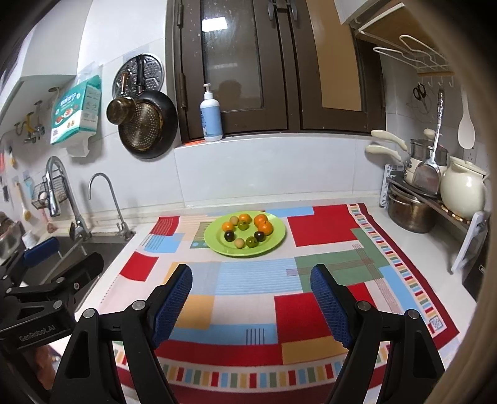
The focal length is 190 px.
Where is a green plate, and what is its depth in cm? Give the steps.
Location: (276, 241)
Endpoints: (203, 234), (286, 234)
Span in the image = 286 - 203 = 83 px
True span ≈ 21.9 cm
Distance = focal length × true span / span in the image = 190 × 21.9 / 83 = 50.1 cm
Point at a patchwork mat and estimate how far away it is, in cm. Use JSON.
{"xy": [300, 313], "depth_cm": 28.5}
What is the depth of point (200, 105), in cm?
49.6
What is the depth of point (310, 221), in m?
0.55
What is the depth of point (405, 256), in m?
0.35
